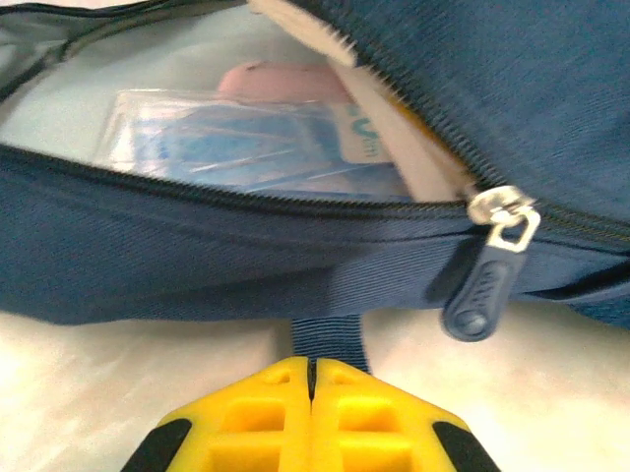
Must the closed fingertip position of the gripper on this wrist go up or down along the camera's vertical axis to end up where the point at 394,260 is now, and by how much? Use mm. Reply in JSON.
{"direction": "up", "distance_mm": 29}

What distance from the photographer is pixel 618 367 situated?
0.136 meters

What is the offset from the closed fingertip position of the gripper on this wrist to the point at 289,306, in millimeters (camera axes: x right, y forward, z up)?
(-6, 12, 16)

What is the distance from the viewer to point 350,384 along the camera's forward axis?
0.256 feet

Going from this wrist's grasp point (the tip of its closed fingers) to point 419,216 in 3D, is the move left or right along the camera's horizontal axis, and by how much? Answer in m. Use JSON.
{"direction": "right", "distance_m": 0.024}

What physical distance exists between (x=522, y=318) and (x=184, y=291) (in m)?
0.128

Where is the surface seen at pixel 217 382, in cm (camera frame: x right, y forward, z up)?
(-3.2, 13.4, -4.9)

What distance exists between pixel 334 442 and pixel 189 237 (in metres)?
0.054

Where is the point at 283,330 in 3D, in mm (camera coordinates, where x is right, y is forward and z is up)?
(-9, 148, -35)

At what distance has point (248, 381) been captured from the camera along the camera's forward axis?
7.8cm

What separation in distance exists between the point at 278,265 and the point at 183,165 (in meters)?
0.111

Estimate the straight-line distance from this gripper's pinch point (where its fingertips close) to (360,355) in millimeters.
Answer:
20

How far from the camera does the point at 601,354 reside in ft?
0.459

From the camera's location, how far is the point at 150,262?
0.094m

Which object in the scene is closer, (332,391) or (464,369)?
(332,391)

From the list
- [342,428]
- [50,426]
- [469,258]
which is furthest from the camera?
[50,426]

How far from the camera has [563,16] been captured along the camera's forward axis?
0.072 metres

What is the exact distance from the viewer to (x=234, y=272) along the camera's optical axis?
0.320 ft

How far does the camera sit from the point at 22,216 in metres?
0.087

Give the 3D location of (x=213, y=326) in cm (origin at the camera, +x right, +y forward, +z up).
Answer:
(-3.7, 14.9, -3.4)

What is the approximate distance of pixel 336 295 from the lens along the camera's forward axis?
10.2cm

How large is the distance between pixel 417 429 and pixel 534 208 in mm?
54

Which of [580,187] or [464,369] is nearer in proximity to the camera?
[580,187]

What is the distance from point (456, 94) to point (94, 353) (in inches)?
5.68

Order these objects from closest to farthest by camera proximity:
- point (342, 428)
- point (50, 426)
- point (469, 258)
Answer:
point (342, 428) → point (469, 258) → point (50, 426)

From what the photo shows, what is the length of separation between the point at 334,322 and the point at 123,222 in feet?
0.199
